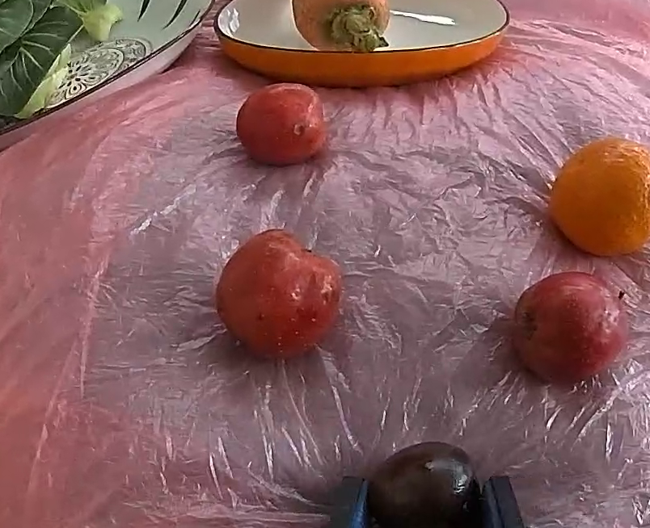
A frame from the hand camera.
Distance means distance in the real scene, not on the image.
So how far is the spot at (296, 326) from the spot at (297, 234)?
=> 4.2 cm
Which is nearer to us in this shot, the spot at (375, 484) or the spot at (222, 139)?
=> The spot at (375, 484)
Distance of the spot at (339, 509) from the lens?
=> 9.6 cm
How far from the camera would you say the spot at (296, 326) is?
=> 12.3 cm
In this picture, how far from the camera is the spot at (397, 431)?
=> 11.5 cm
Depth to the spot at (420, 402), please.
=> 12.1 cm
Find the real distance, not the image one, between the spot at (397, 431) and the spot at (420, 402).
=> 1.1 cm
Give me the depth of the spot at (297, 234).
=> 15.7 cm
